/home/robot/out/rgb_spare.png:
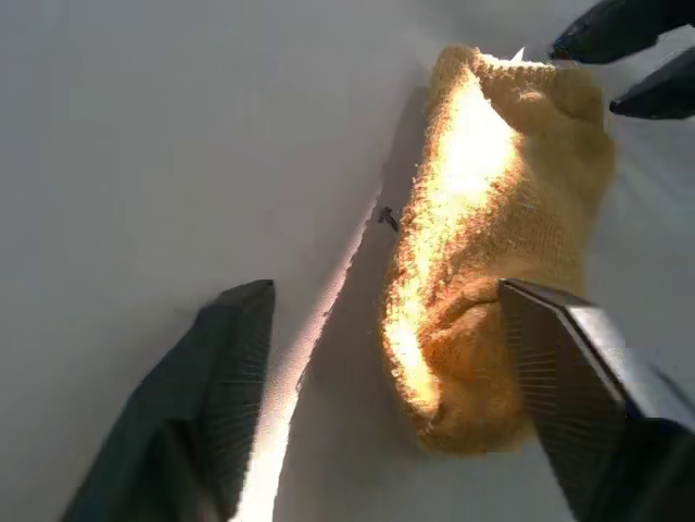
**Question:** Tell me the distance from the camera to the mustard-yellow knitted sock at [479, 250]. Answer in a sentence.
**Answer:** It's 11.8 centimetres away.

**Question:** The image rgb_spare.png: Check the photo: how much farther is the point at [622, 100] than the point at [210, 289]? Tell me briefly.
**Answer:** Just about 6.6 centimetres.

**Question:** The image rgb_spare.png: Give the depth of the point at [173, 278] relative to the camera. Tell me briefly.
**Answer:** 9.6 centimetres or so.

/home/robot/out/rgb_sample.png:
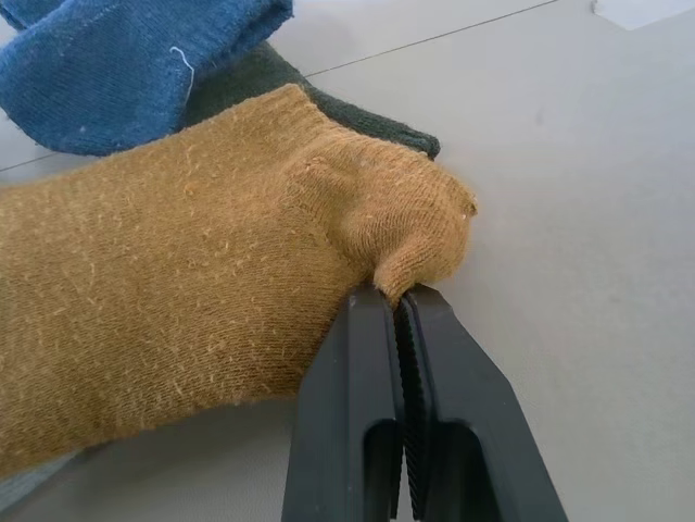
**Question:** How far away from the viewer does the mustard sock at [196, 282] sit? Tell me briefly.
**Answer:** Maybe 9.3 centimetres.

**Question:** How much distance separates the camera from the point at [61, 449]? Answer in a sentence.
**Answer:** The depth is 8.6 centimetres.

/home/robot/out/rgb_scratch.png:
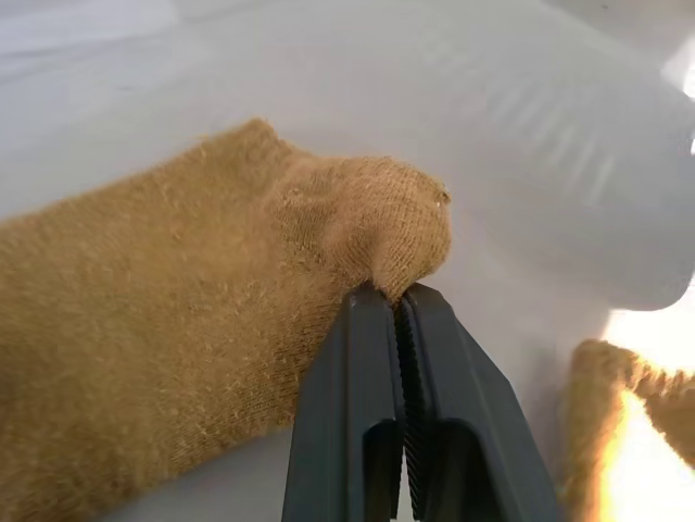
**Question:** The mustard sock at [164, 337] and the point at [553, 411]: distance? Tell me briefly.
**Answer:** 9.8 centimetres or so.

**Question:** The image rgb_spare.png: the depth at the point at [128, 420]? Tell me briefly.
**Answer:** Around 6.1 centimetres.

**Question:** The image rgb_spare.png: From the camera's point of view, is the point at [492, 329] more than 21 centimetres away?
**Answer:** No.

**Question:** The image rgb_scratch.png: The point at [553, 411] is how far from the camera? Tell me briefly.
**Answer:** Maybe 10.9 centimetres.

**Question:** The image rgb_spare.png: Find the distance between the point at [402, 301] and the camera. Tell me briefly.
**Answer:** 10.3 centimetres or so.

